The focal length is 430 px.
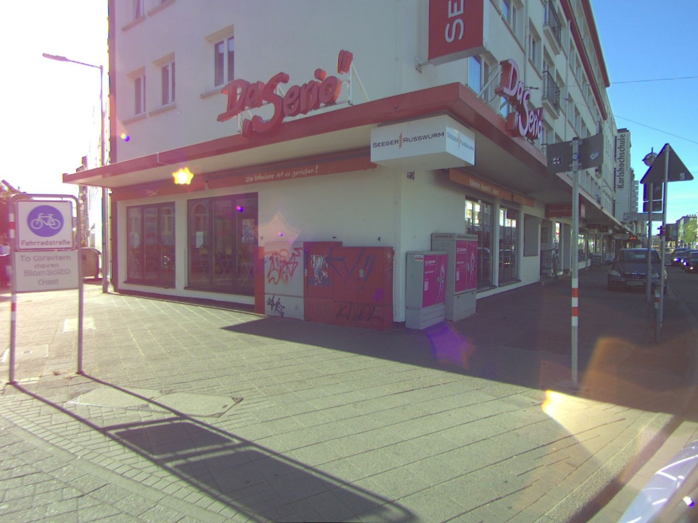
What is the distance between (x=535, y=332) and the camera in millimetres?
7668

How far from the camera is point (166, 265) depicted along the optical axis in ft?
48.2

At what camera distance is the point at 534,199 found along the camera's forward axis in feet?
49.0

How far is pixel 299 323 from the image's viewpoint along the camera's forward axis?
8272mm

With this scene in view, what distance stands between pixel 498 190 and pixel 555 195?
699 cm

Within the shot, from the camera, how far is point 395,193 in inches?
314

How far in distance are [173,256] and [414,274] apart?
7448 mm

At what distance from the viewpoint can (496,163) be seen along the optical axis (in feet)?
33.7

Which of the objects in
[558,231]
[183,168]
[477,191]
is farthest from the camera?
[558,231]

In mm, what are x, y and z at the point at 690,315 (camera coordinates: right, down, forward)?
(7507, 1154, 10041)

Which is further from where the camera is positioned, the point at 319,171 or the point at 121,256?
the point at 121,256

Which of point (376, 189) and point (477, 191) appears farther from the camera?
point (477, 191)

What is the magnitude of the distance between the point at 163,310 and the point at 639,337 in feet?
30.6

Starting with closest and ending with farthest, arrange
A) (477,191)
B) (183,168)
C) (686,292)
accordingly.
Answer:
(183,168)
(477,191)
(686,292)

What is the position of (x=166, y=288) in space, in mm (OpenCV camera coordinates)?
(-5248, 746, 12173)

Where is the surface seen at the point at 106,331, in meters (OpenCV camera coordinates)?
(-4.32, 1.20, 7.48)

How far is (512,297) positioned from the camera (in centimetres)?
1280

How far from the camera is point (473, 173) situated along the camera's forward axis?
32.2 ft

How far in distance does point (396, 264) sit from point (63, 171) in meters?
10.4

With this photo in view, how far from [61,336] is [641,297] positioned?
50.0 feet

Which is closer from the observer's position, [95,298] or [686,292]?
[95,298]

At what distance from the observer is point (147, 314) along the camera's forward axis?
924 centimetres

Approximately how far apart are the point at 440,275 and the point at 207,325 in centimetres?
450
